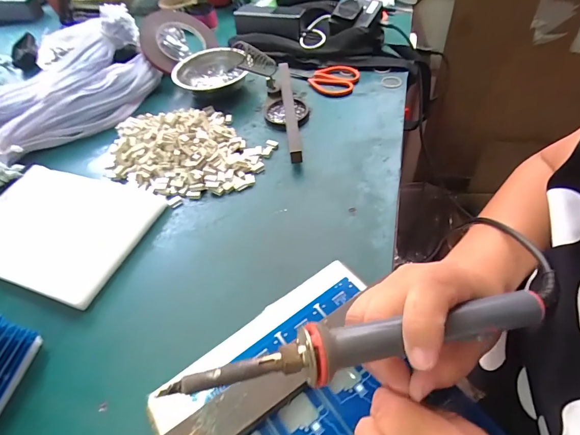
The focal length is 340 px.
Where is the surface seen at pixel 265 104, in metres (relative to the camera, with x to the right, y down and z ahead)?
(-0.037, -0.173, 0.525)

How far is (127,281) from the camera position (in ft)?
1.194

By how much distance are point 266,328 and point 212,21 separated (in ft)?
2.078

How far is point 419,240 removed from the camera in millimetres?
1060

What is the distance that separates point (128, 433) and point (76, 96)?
469 mm

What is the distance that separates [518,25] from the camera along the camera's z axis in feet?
2.577

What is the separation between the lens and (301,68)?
569 millimetres

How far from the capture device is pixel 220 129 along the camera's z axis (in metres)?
0.478

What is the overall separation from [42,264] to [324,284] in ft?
0.990

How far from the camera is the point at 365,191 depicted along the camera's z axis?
0.404 m

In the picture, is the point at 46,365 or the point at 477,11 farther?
the point at 477,11

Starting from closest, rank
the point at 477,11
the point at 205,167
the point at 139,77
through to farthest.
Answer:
1. the point at 205,167
2. the point at 139,77
3. the point at 477,11

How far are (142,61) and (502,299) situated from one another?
0.594 metres

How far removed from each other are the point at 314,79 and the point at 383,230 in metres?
0.296

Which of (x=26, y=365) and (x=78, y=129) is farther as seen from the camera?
(x=78, y=129)

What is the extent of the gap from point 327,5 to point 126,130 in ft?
1.292

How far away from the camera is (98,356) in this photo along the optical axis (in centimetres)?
31.0

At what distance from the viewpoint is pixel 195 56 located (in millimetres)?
576

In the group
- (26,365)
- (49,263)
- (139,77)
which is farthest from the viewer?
(139,77)

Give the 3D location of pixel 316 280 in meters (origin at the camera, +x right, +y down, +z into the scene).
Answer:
(0.025, 0.060, 0.325)

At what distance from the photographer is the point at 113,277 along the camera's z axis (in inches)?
14.51

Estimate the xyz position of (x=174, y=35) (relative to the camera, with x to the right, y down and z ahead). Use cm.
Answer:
(-20.0, -31.4, 59.5)

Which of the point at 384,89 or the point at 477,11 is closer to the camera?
the point at 384,89
